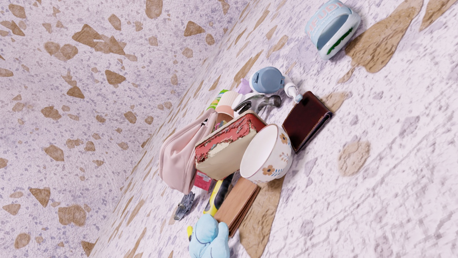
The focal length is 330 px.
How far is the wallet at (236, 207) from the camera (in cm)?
68.1
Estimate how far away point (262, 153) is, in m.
0.57
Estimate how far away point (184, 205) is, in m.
0.94
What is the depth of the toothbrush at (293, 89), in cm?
72.8
